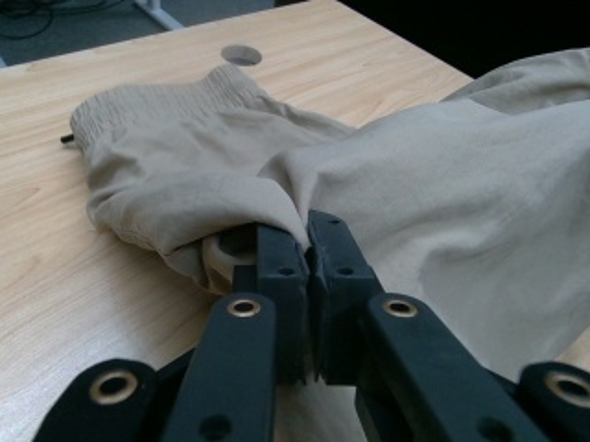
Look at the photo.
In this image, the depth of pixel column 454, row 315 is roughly 17.0 centimeters.
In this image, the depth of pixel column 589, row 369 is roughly 29.1 centimeters.
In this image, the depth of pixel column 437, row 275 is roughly 15.7 centimeters.
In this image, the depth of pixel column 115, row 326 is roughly 23.9 centimeters.
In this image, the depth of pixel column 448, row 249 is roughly 15.4 centimeters.
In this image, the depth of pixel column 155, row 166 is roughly 26.9 centimeters.
